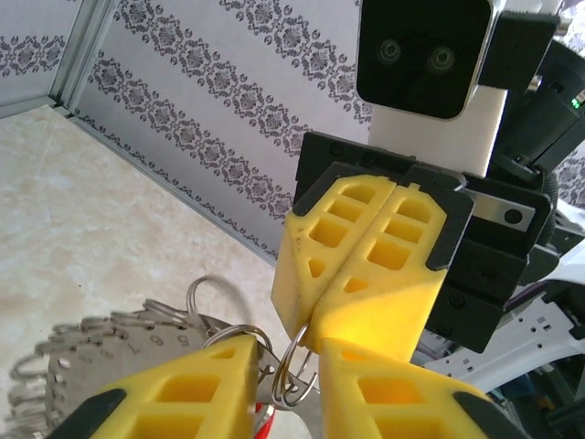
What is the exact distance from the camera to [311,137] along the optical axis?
16.1 centimetres

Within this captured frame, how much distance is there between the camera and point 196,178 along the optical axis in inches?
29.92

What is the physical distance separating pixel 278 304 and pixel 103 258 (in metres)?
0.449

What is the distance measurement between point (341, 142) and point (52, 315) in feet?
1.306

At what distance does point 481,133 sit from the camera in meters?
0.139

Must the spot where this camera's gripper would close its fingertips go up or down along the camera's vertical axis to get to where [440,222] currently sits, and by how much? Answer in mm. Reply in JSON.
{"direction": "up", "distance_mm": 34}

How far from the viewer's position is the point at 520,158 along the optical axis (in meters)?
0.195

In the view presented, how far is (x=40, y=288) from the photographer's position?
1.341 ft

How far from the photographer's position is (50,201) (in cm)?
49.7

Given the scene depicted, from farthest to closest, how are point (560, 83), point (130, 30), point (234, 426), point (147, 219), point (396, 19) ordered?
point (130, 30) → point (147, 219) → point (560, 83) → point (396, 19) → point (234, 426)

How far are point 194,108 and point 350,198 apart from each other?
25.06 inches

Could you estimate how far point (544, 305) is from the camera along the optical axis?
1.369 feet

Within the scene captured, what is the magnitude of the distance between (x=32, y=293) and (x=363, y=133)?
55.8 cm

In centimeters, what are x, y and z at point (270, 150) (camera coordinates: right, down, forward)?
(-3.2, -14.1, 70.7)

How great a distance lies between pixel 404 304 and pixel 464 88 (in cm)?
7.7

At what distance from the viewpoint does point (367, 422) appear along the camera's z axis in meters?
0.057

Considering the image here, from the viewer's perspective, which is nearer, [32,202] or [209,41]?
[32,202]

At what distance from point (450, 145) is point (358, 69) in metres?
0.050

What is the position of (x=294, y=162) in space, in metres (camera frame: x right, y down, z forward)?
(0.017, -0.119, 0.711)

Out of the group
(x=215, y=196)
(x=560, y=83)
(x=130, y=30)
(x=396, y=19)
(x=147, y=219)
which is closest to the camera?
(x=396, y=19)

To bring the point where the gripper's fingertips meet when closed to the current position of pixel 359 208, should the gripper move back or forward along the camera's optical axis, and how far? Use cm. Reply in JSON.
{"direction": "forward", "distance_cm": 2.4}

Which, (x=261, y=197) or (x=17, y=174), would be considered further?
(x=261, y=197)

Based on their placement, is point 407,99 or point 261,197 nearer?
point 407,99

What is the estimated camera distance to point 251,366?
0.078 m

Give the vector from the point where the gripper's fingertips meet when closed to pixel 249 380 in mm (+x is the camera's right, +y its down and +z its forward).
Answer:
(-8, -2, -20)

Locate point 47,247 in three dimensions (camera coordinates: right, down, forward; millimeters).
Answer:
(-300, 31, 448)

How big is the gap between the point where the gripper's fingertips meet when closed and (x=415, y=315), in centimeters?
3.6
